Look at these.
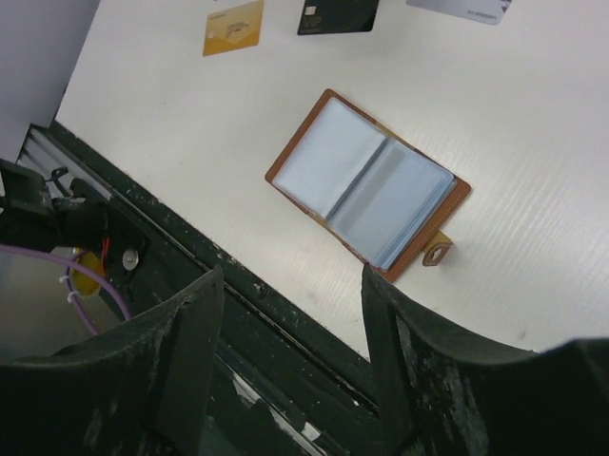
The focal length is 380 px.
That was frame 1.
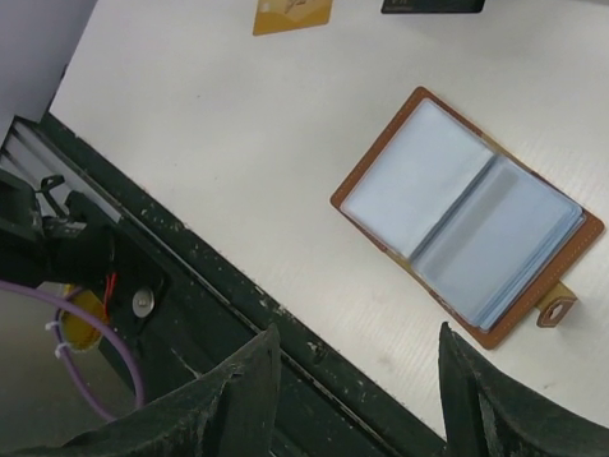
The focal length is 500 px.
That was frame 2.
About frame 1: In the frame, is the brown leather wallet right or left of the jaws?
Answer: right
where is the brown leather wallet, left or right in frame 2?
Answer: right
